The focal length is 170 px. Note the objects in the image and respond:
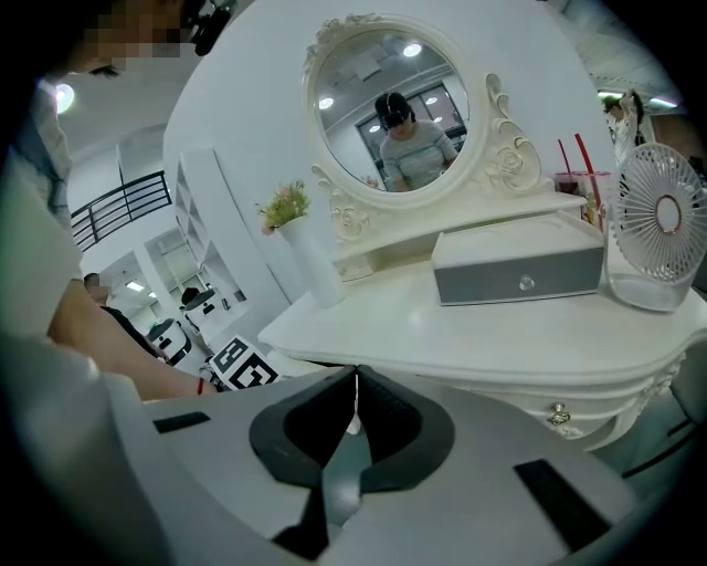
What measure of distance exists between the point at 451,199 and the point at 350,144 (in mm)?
367

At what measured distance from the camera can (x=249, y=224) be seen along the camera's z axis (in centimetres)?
97.4

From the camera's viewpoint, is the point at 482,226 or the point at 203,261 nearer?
the point at 482,226

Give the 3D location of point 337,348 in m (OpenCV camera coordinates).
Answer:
(-0.033, 0.115, 0.282)

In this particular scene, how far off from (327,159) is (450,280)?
55.2 cm

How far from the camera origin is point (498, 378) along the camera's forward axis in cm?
12.9

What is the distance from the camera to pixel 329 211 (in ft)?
2.021

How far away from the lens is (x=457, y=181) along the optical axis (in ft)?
1.184

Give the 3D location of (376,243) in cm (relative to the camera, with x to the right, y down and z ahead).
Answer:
(5.7, -11.6, 47.3)

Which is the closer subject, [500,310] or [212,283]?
[500,310]

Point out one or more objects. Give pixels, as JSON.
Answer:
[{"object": "mirror", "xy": [386, 105]}]

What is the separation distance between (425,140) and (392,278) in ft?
1.342

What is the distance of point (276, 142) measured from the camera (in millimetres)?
561

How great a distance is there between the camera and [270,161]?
2.083 feet

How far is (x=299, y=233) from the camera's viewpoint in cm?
38.7

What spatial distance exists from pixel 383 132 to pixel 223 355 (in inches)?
26.26

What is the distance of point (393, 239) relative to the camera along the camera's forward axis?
43.2 centimetres

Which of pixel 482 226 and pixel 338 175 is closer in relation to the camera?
pixel 482 226
